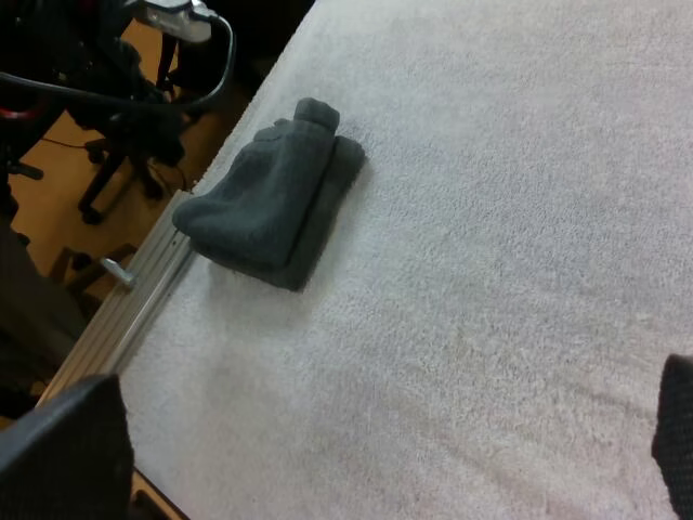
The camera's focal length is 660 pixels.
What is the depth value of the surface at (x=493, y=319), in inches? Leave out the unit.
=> 18.3
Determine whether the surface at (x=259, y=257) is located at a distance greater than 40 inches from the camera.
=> no
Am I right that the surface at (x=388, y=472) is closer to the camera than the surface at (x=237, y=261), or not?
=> yes
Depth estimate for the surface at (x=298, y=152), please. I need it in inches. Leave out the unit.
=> 23.3
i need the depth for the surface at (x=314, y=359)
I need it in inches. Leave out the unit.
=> 21.3
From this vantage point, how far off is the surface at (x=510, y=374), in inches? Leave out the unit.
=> 17.2
